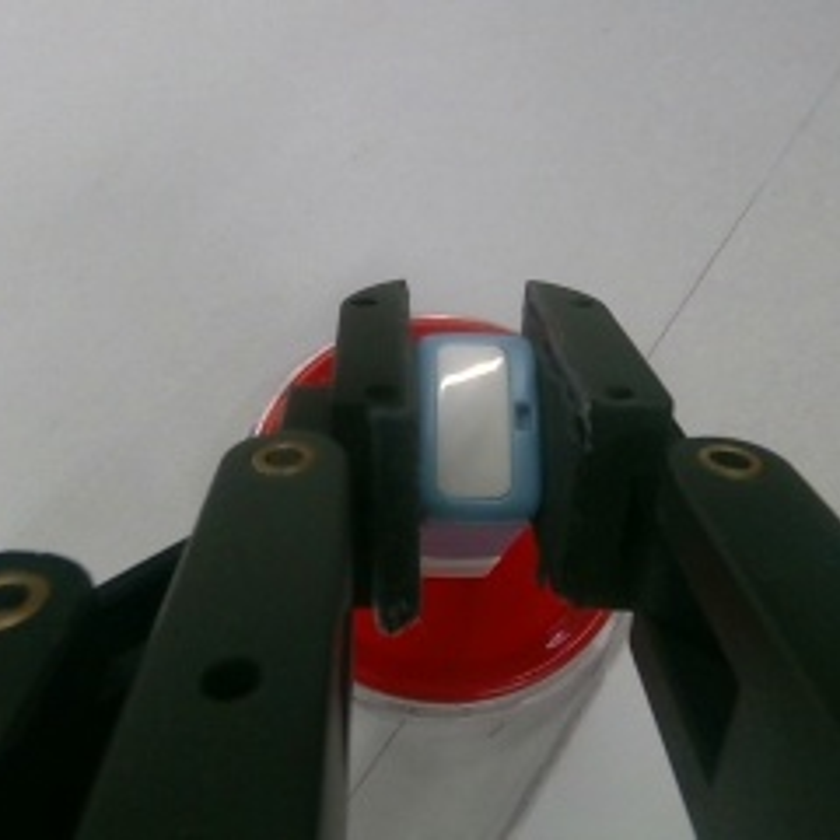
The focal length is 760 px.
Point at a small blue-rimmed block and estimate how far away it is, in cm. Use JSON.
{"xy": [477, 369], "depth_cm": 10.1}
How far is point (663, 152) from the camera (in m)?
0.20
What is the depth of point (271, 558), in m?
0.07
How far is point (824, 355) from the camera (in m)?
0.18
